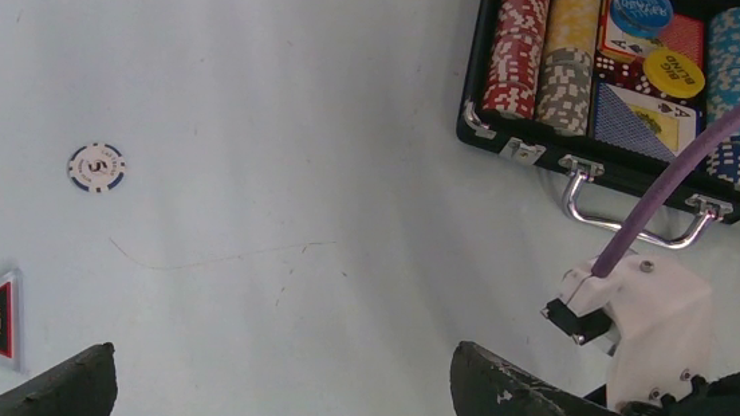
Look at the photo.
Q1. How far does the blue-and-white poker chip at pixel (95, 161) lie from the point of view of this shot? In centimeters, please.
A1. 43 cm

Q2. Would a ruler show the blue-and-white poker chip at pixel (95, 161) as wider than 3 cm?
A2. yes

